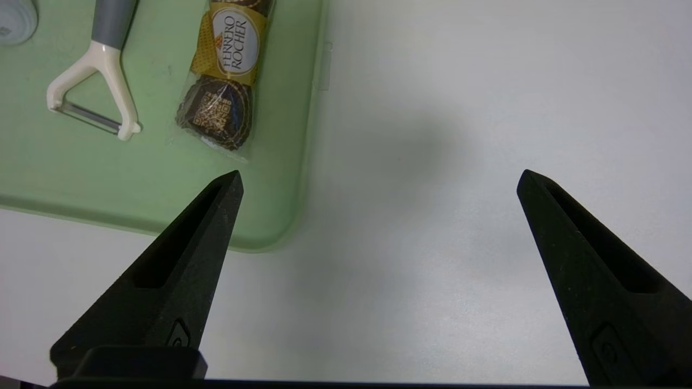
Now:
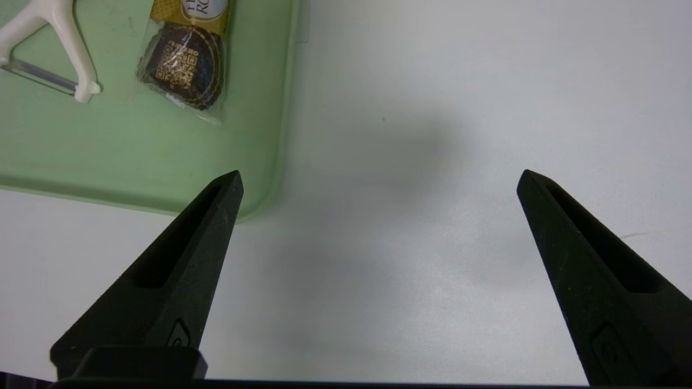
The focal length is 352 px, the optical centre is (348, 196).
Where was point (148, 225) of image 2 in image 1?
hidden
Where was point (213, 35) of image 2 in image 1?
[244, 86]
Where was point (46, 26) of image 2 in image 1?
[96, 73]
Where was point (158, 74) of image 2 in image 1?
[195, 121]
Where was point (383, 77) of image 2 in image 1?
[397, 122]
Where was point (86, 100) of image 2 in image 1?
[127, 138]
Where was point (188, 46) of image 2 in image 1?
[223, 97]
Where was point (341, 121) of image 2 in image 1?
[358, 161]
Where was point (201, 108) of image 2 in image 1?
[231, 149]
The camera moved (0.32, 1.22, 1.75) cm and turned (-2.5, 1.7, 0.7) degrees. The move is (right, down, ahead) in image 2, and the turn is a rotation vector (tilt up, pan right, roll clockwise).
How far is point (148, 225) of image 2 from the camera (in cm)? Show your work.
In image 1: hidden, so can't triangulate
Depth ≈ 23.1 cm
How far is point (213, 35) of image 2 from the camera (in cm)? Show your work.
In image 1: (244, 86)
Lens distortion: small
Corrected for the turn = (244, 86) rotated by (2.5, -1.7, -0.7) degrees = (229, 69)
Shift in y = 69 - 35 = 34 px
Pixels from centre = 69 - 196 = -127 px
Depth = (focal length × move down - pixels from centre × move ahead) / shift = (352 × 1.22 - (-127) × 1.75) / 34 = (429.44 - (-222.25)) / 34 = 651.69 / 34 = 19.2 cm
